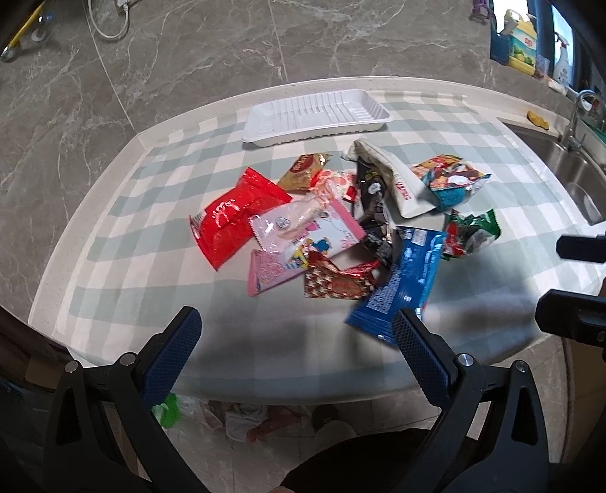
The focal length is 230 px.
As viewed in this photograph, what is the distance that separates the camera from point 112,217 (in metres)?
0.371

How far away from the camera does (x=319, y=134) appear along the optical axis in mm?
383

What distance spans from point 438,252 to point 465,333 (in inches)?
3.22

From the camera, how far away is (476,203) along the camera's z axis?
244 millimetres

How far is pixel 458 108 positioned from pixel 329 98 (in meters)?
0.355

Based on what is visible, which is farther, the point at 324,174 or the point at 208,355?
the point at 324,174

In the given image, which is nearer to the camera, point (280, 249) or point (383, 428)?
point (280, 249)

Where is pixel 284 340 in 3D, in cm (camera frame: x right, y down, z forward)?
(-1.1, 8.4, 19.5)

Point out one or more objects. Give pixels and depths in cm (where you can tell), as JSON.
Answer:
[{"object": "checked tablecloth", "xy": [125, 288], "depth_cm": 26.1}, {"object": "floor", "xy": [252, 464]}, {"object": "steel sink", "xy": [568, 167]}, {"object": "long blue pack", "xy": [402, 283], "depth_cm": 16.9}, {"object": "blue holder", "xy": [500, 49]}, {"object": "pink cartoon pack", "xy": [307, 233], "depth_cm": 21.4}]

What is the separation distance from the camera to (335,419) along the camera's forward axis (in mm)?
740

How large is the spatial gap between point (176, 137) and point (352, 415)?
3.837ft

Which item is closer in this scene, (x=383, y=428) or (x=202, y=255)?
(x=202, y=255)

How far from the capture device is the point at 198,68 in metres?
0.419

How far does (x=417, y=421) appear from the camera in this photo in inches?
26.53

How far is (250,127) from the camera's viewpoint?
42.2cm

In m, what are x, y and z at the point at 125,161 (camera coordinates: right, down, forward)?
(-0.458, -0.223, 0.480)

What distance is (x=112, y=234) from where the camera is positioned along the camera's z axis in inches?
13.45

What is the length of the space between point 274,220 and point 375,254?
115 millimetres
